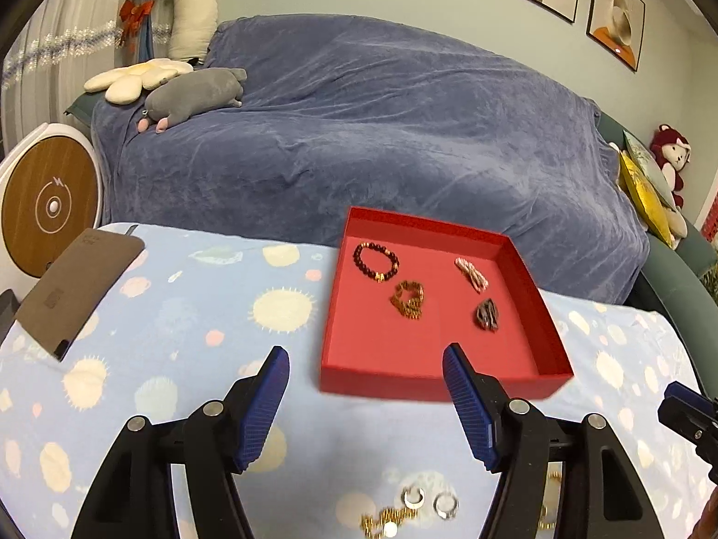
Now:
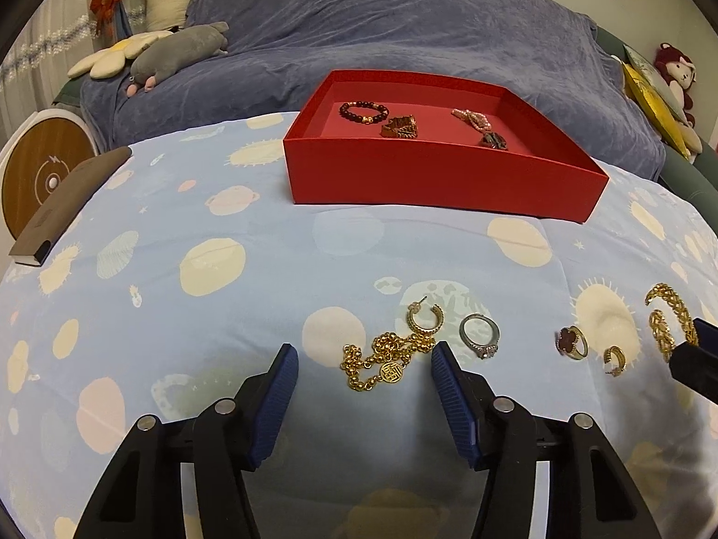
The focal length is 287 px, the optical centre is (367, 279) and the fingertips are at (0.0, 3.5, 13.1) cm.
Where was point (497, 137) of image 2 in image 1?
[491, 308]
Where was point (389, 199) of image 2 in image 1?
[397, 399]
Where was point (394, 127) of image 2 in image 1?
[404, 297]
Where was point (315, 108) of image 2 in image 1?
[337, 277]
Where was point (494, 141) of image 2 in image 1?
[488, 315]
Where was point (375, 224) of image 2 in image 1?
[385, 423]
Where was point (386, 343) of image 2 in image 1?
[388, 512]
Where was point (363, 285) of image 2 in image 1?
[375, 474]
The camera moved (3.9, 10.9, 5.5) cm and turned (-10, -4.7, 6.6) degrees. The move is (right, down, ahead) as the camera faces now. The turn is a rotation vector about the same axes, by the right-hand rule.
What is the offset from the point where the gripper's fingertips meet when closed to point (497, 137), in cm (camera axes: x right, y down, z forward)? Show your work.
Match in image 1: (491, 308)
Lens distortion: too large to triangulate
Estimated depth ~ 24.9 cm
Right of the camera ~ 13.4 cm
Down from the camera ~ -14.7 cm
From the fingertips = (right, down, depth) - fingertips = (13.4, -14.7, 24.9) - (0.0, 3.5, 13.1) = (13.4, -18.2, 11.8) cm
Between the fingers? no
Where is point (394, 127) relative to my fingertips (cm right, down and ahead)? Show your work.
Match in image 1: (404, 297)
Lens distortion: too large to triangulate
Estimated depth ~ 25.6 cm
Right of the camera ~ 2.7 cm
Down from the camera ~ -15.1 cm
From the fingertips = (right, down, depth) - fingertips = (2.7, -15.1, 25.6) - (0.0, 3.5, 13.1) = (2.7, -18.6, 12.5) cm
Between the fingers? no
